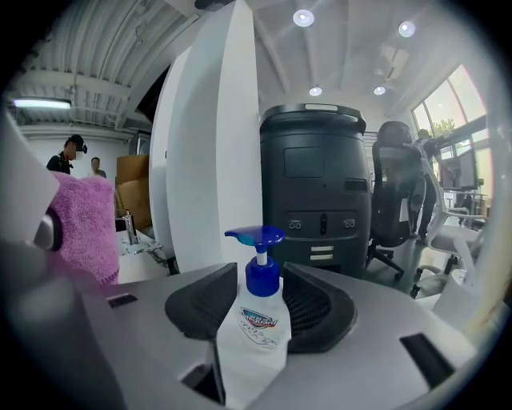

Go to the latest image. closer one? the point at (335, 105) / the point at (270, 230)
point at (270, 230)
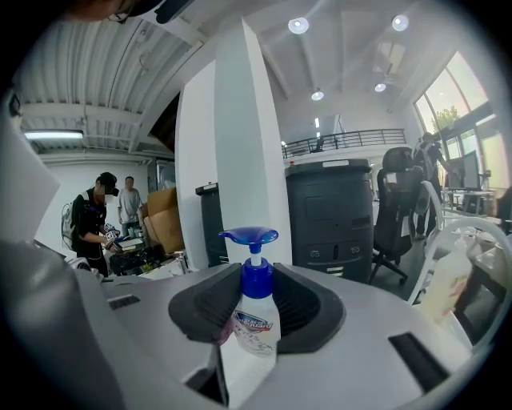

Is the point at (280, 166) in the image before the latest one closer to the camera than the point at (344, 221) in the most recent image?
Yes
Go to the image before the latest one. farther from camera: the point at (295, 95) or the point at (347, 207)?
point at (295, 95)
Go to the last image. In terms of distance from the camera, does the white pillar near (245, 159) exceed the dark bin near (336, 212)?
No
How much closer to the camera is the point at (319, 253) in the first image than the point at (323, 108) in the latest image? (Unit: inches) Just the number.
139.5
